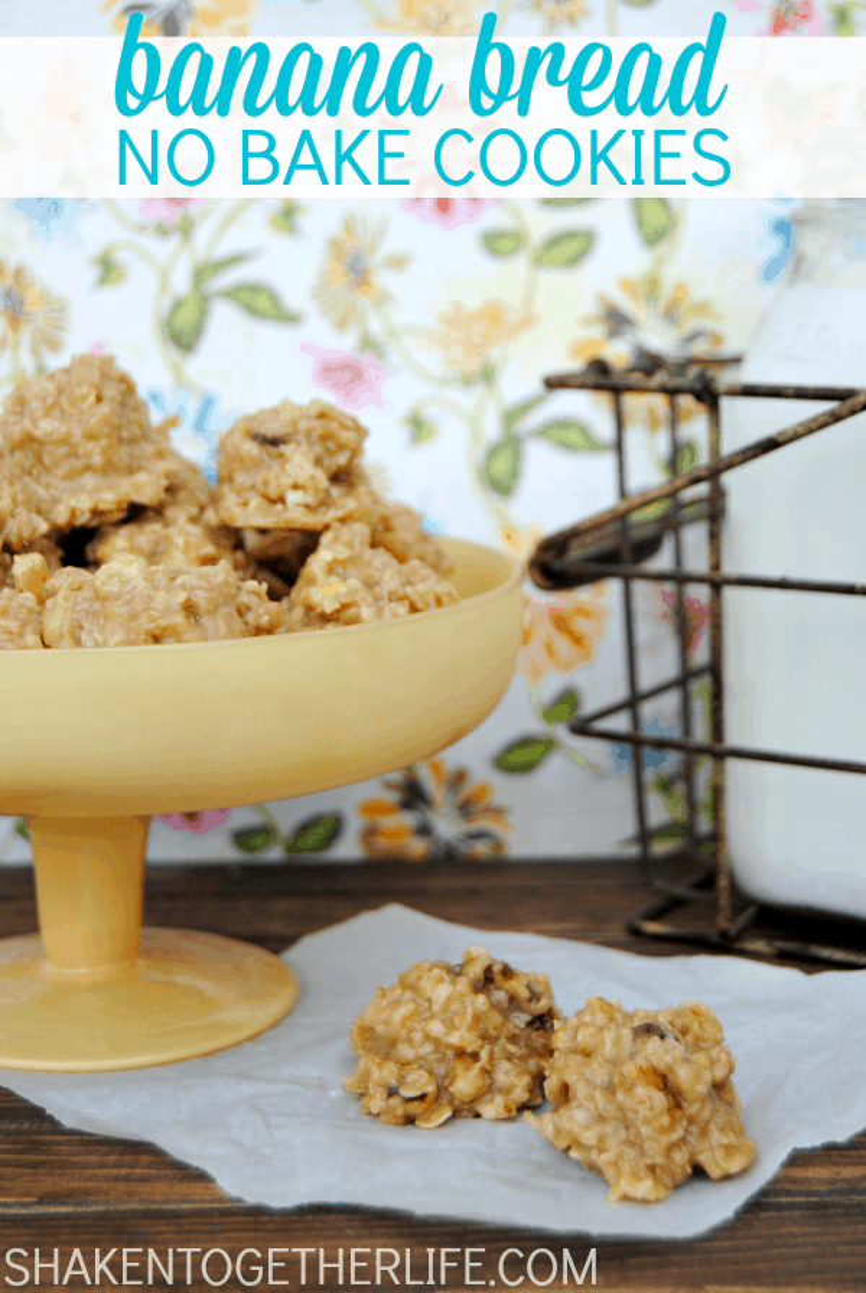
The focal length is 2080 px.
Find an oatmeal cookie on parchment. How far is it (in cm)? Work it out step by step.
Location: (645, 1098)
Opposite edges: (553, 1041), (752, 1162)
Size in pixels = √((752 - 553)² + (1162 - 1041)²) = 233 px
Actual size ≈ 5.2 cm
Distance = focal length × actual size / size in pixels = 2080 × 5.2 / 233 = 46.4 cm
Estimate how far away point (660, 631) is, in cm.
66.9
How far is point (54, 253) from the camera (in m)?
0.651
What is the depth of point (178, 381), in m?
0.656
